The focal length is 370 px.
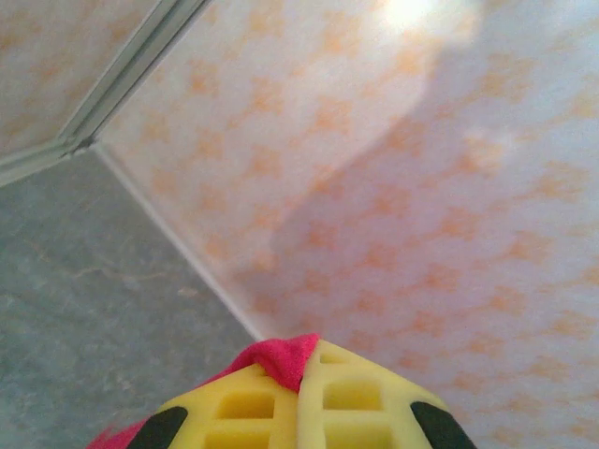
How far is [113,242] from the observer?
54.8 cm

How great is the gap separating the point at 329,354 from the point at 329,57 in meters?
0.437

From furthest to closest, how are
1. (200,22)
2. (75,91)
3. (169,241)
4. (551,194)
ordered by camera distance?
1. (169,241)
2. (75,91)
3. (200,22)
4. (551,194)

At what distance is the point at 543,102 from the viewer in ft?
1.291

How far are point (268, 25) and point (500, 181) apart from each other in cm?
34.2

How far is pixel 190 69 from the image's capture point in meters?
0.505

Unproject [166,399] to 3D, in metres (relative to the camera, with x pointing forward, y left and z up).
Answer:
(0.511, 0.180, -0.244)

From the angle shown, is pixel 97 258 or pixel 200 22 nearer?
pixel 200 22

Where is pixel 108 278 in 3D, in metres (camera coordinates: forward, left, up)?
(0.519, 0.265, -0.075)

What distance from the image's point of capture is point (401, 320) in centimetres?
60.2

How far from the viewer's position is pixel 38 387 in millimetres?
408

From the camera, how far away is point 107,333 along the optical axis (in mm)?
488

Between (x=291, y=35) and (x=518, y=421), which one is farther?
(x=518, y=421)

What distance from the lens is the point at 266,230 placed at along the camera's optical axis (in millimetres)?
601

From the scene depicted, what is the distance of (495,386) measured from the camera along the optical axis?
23.92 inches

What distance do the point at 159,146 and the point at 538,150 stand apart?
0.525 metres

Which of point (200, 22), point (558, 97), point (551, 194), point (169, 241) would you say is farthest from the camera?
point (169, 241)

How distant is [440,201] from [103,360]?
485mm

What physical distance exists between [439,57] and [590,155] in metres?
0.199

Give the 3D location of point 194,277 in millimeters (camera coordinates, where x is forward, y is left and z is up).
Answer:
(634, 174, -90)

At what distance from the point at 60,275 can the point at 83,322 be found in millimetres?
68

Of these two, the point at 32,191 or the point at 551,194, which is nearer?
the point at 551,194

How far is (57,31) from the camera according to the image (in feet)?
1.183
